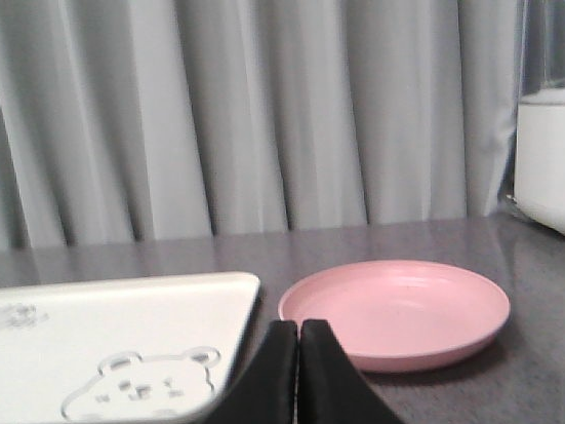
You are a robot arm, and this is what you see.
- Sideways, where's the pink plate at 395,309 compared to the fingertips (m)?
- Right: 0.095 m
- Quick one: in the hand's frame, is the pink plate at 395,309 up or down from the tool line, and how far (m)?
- Down: 0.175 m
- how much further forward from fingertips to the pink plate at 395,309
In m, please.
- 0.324 m
